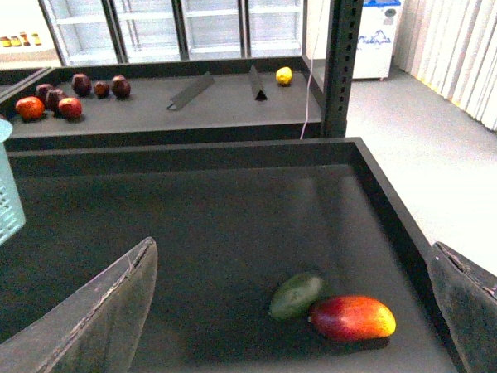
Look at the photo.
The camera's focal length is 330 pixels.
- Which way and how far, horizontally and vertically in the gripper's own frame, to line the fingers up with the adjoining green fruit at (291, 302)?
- Right: 3.1 centimeters, down: 33.9 centimeters.
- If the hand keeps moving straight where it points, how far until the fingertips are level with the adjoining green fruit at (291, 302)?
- ~25.9 centimeters.
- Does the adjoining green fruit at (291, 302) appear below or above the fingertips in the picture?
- Below.
